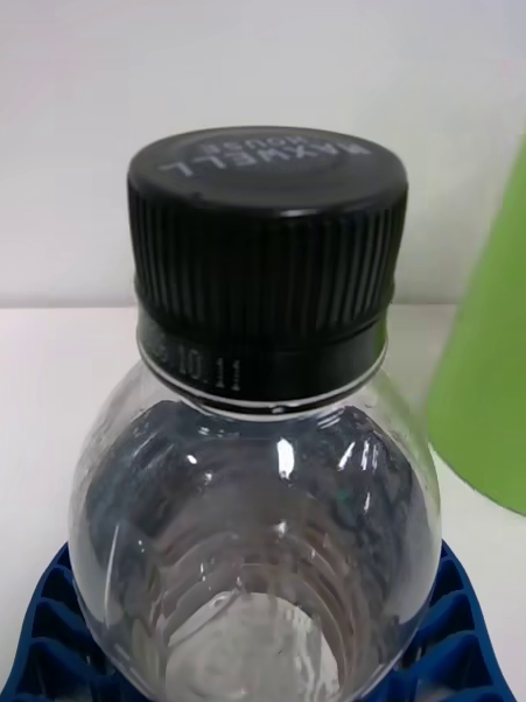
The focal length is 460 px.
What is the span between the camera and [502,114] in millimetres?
387

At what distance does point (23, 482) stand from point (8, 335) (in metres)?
0.158

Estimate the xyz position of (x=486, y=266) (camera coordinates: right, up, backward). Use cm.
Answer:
(12.9, 4.9, -26.6)

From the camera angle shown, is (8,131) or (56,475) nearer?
(56,475)

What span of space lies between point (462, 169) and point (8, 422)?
41.7 cm

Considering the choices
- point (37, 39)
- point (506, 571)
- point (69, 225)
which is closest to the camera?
point (506, 571)

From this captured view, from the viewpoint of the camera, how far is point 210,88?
1.122 ft

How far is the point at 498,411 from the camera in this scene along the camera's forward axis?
264 mm

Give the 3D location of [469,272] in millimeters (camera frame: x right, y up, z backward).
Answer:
(213, 81, -474)

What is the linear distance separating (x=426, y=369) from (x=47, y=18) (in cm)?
37.7

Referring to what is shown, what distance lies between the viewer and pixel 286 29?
12.96 inches

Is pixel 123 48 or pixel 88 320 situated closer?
pixel 123 48

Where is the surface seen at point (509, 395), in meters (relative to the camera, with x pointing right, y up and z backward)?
(0.138, -0.025, -0.256)

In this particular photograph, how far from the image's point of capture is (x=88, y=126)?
341 millimetres

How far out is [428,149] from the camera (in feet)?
1.296

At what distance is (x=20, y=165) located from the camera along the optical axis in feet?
1.138

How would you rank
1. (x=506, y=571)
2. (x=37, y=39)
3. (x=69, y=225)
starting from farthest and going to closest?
(x=69, y=225) → (x=37, y=39) → (x=506, y=571)

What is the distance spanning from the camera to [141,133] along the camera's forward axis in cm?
35.0

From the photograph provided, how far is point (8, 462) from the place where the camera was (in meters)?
0.271

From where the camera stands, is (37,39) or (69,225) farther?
(69,225)

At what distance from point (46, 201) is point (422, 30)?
31.6 cm

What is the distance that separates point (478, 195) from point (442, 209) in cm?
3.5

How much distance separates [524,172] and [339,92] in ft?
0.600
